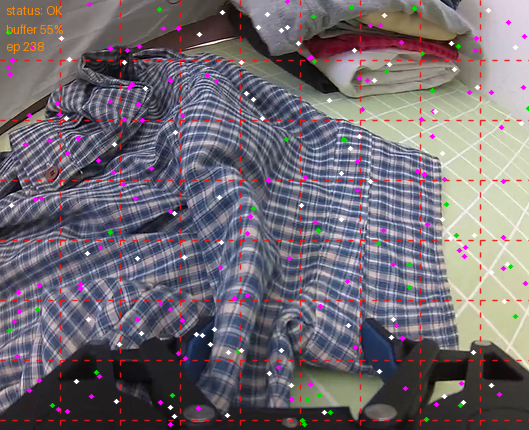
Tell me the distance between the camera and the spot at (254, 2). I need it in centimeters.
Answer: ~29.0cm
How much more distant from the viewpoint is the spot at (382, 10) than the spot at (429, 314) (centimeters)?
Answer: ~10.2cm
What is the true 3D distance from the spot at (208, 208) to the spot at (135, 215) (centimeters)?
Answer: ~5.9cm
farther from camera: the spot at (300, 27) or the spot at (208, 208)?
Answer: the spot at (300, 27)
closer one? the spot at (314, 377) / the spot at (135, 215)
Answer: the spot at (314, 377)
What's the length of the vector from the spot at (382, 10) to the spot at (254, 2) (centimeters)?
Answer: ~13.7cm
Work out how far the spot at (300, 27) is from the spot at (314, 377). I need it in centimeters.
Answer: ~28.9cm
